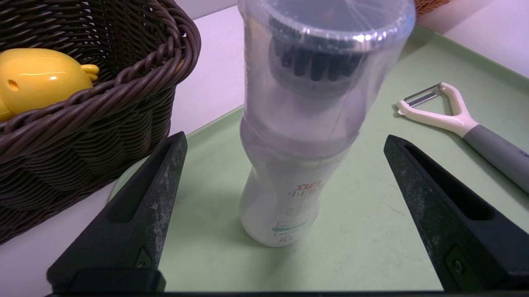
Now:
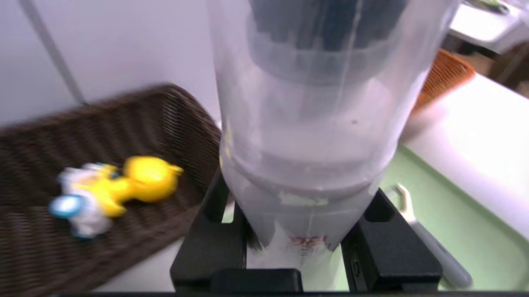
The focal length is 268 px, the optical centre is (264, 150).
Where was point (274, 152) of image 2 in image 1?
moved
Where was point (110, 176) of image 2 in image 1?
out of view
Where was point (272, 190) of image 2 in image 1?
moved
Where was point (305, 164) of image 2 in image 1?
moved
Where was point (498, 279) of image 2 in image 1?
out of view
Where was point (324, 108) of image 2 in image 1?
moved
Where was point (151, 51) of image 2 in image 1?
out of view
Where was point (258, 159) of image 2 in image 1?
moved
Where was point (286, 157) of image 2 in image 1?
moved
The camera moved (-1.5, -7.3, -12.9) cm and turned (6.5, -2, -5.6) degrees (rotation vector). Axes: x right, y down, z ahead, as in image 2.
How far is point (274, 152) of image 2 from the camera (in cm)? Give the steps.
In image 1: it moved, so can't triangulate
Estimated depth ~ 9.0 cm
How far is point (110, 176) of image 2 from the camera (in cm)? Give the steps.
In image 1: out of view, so can't triangulate
Estimated depth ~ 30.7 cm
